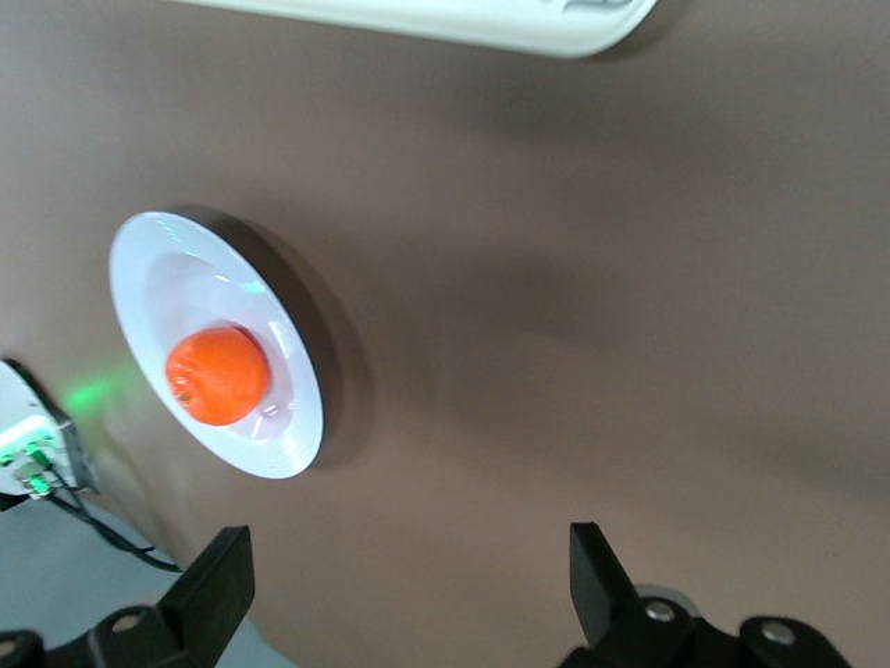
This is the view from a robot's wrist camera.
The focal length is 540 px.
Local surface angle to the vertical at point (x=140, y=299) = 66°
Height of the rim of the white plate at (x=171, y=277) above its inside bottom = 3 cm
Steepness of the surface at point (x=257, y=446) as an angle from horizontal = 21°
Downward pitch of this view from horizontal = 48°
